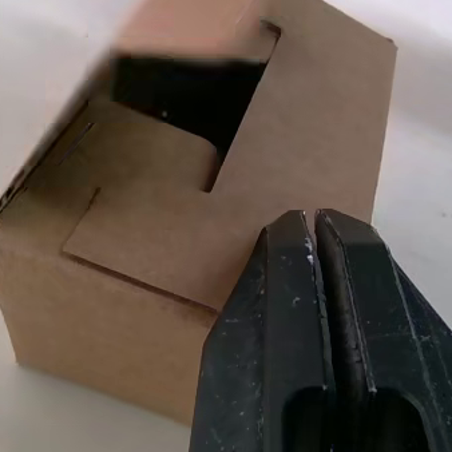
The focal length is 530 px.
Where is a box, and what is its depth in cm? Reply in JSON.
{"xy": [150, 154], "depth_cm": 10.2}
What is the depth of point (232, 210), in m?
0.100
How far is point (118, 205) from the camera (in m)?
0.093
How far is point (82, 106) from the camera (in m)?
0.104
